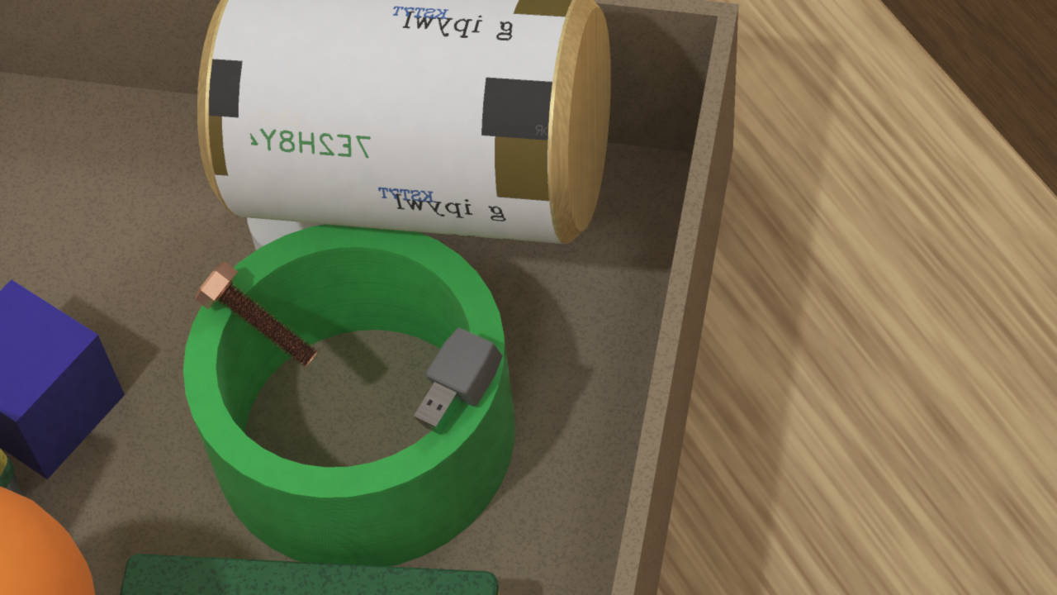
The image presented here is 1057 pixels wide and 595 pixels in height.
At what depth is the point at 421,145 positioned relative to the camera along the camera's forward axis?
587mm

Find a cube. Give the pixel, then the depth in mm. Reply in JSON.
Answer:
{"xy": [49, 381], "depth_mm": 627}

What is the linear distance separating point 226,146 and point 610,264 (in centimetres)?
14.4

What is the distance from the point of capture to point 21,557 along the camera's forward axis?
50.6 cm

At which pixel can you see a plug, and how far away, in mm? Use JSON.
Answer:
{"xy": [457, 378], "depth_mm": 592}

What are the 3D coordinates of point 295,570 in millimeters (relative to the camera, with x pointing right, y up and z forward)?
(-67, -78, 597)

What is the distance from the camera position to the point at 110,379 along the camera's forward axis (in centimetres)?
65.4

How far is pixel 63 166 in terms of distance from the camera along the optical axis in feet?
2.355

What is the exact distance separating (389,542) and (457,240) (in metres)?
0.120

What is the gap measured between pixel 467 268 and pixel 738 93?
14.5cm

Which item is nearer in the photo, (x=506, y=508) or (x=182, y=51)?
(x=506, y=508)

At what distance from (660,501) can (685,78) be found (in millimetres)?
154

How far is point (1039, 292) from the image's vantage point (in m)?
0.670

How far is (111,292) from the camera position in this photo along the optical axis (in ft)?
2.258

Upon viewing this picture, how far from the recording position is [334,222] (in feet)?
2.039

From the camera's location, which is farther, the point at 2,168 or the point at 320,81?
the point at 2,168

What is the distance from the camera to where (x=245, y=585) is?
595mm

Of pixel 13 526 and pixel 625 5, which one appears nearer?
pixel 13 526

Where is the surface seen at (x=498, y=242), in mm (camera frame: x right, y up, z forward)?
(-10, 18, 690)
